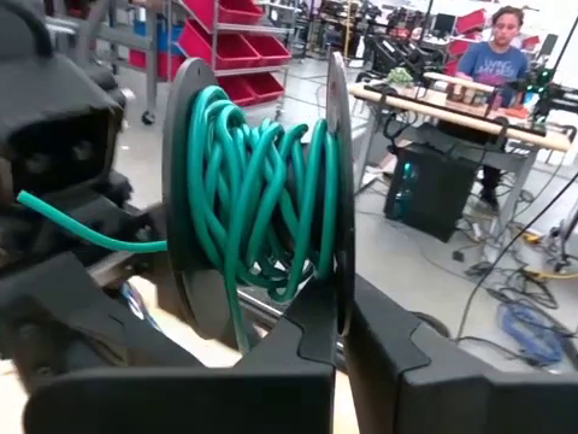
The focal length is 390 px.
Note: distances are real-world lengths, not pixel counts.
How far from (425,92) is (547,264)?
4.218 feet

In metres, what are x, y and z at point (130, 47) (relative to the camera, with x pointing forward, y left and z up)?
(3.149, 1.262, 1.351)

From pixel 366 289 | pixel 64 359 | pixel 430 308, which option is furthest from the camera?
pixel 430 308

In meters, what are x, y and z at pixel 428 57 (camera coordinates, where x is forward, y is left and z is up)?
(2.350, -0.852, 0.975)

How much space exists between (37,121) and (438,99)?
240.3 centimetres

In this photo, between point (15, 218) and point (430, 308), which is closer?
point (15, 218)

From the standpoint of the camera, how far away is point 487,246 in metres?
2.361

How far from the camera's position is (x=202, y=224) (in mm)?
105

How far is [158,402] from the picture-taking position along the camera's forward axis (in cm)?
3.5

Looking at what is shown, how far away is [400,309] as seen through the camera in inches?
3.10

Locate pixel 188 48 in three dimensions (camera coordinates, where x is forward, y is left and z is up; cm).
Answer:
(296.8, 75.6, 126.8)

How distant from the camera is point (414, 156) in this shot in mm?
2353

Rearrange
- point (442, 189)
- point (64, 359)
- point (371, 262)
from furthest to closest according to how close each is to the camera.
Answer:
1. point (442, 189)
2. point (371, 262)
3. point (64, 359)

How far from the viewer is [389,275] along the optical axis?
6.505 ft

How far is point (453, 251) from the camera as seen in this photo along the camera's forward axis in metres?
2.286

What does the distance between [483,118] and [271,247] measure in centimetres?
219.8

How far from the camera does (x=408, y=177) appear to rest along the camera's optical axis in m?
2.419

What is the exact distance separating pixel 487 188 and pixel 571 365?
1.304 meters

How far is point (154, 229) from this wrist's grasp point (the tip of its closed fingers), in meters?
0.117

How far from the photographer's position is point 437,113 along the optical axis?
80.64 inches

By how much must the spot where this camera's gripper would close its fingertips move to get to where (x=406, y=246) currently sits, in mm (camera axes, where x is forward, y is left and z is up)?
(2155, -676, -154)

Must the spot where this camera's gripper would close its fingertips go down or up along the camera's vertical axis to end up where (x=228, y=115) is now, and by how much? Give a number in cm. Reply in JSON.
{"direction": "up", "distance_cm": 4.8}

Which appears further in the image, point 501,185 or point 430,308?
point 501,185

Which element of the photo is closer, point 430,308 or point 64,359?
point 64,359

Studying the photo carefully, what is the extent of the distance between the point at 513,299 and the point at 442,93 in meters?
1.224

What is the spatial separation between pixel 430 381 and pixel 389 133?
8.659 feet

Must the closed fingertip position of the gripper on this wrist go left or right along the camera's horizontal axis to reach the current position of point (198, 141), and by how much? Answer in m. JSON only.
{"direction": "left", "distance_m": 0.038}
